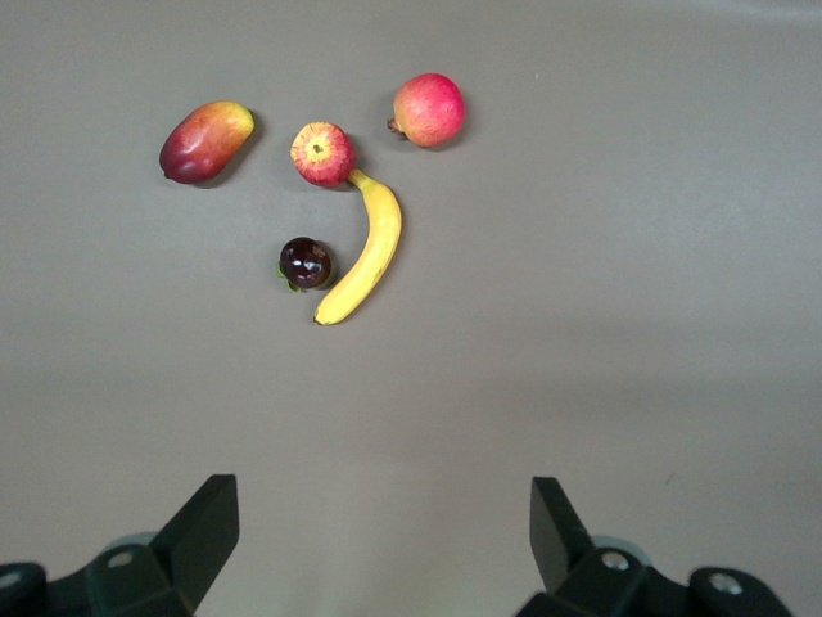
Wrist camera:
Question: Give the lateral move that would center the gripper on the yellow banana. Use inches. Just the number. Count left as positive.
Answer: 1.8

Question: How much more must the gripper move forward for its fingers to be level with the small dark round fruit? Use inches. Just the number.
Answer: 16.4

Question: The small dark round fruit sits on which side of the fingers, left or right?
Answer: left

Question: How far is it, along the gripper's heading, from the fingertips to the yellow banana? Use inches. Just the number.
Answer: 16.9

